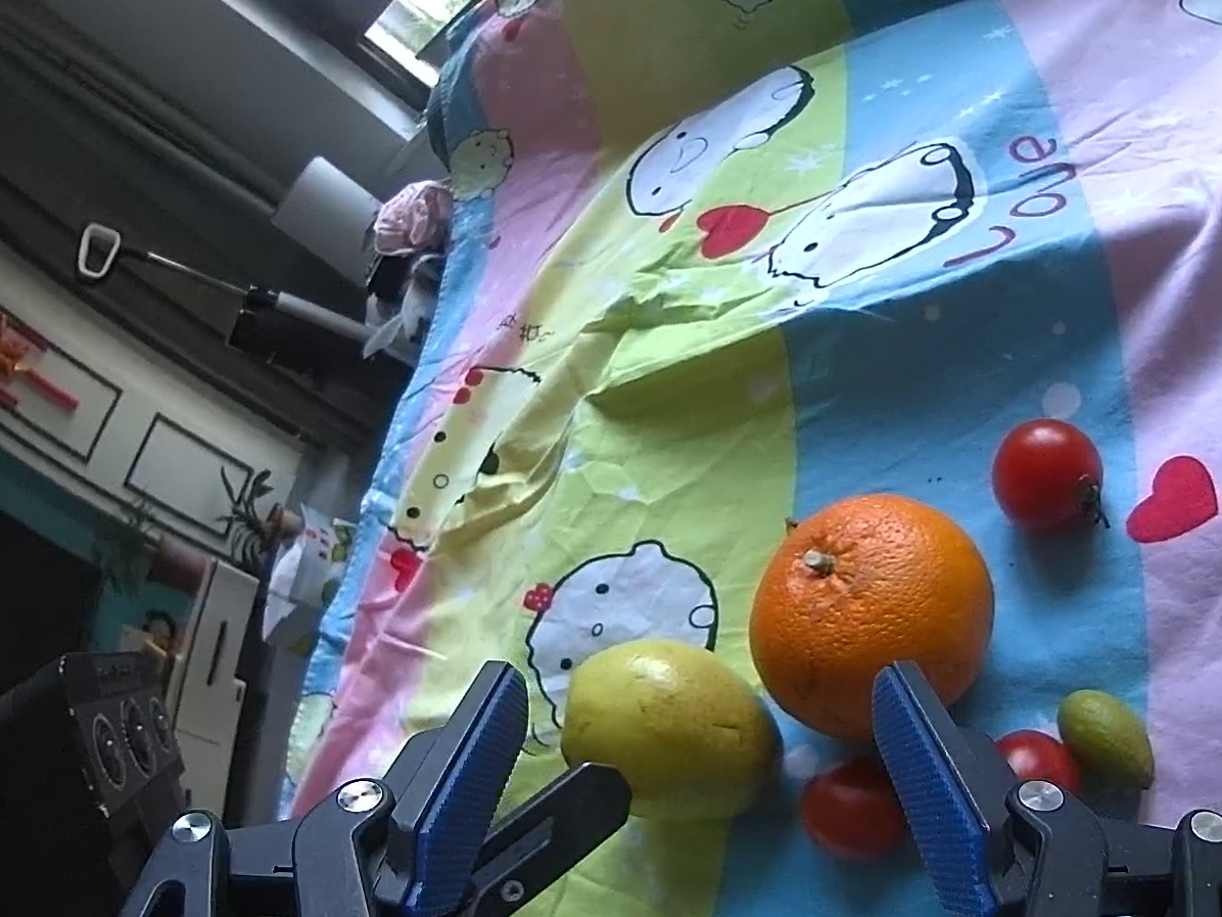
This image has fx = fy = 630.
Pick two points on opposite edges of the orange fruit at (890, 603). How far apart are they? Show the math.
Actual size ≈ 6.0 cm
Endpoints: (755, 665), (984, 562)
Size in the image = √((984 - 755)² + (665 - 562)²) = 251 px
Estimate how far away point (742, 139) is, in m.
0.351
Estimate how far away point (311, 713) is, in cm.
37.9
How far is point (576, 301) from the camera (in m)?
0.406
